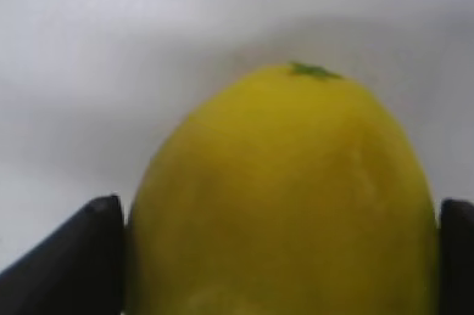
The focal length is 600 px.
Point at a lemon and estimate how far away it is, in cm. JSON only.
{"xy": [282, 259], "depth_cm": 9.1}
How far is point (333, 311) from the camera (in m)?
0.091
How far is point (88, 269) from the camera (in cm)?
9.6
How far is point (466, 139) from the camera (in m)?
0.144
